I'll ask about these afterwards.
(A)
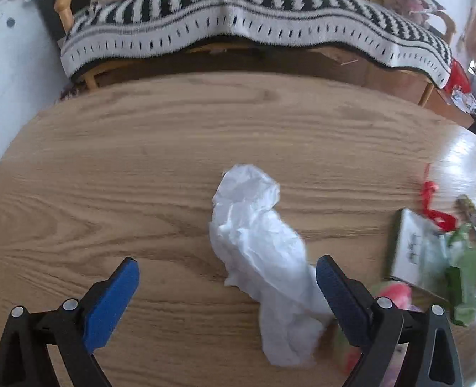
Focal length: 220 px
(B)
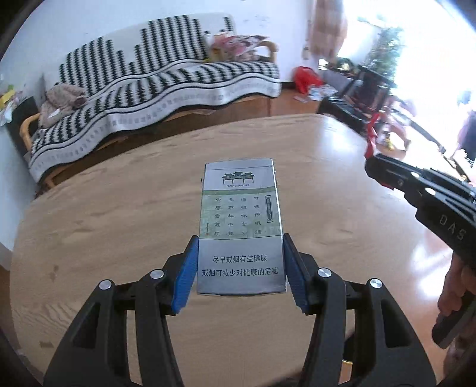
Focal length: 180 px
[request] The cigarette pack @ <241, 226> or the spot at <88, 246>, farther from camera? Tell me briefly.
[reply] the spot at <88, 246>
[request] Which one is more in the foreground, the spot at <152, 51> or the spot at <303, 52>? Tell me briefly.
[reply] Going with the spot at <152, 51>.
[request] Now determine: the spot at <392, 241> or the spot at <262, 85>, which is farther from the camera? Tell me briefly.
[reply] The spot at <262, 85> is more distant.
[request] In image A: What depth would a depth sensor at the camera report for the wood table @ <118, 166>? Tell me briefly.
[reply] It's about 17.3 centimeters away.
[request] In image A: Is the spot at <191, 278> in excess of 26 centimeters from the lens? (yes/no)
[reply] no
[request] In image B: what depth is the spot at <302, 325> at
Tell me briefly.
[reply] 18.6 centimeters or so.
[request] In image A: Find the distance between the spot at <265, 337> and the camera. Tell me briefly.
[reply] The camera is 10.1 centimeters from the spot at <265, 337>.
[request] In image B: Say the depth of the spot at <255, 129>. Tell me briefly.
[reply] Depth: 47.6 centimeters.
